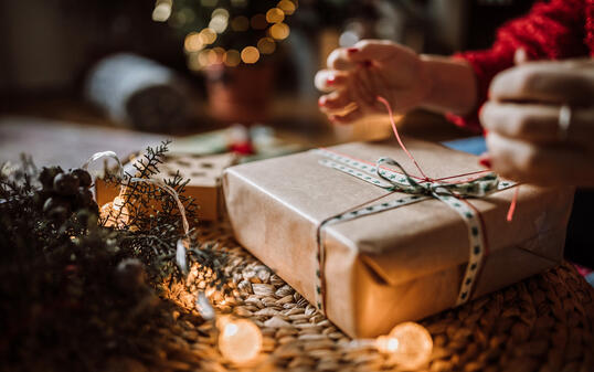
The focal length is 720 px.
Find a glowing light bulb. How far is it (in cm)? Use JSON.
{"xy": [407, 344], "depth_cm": 60.0}
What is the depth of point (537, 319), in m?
0.639
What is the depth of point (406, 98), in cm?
86.8
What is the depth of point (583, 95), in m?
0.523
